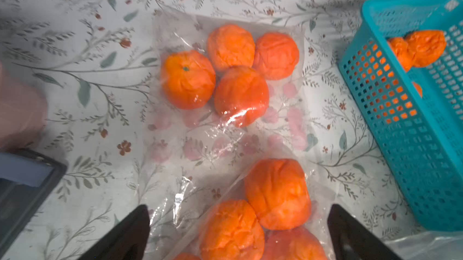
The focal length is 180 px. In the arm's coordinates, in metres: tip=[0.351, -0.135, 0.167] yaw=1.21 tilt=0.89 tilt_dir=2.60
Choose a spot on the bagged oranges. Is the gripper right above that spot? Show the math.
Bagged oranges: at (276, 192)
Going straight down, the gripper lands at: (216, 202)
Gap right in the picture ≈ 0.053 m
Gap up in the picture ≈ 0.008 m
Picture right, in the arm's axes = (cos(yaw), sin(yaw)) = (cos(1.21), sin(1.21)) = (0.353, 0.936)
Picture up, in the arm's axes = (-sin(yaw), cos(yaw)) = (-0.936, 0.353)
Move = gap right × picture right + gap up × picture up = 0.053 × (0.353, 0.936) + 0.008 × (-0.936, 0.353) = (0.011, 0.052) m
New position = tip + move = (0.351, -0.135) + (0.011, 0.052) = (0.362, -0.083) m
Length of the move = √(0.011² + 0.052²) = 0.053 m
Lined up (within 0.02 m)? 0.053 ≥ 0.02, so no
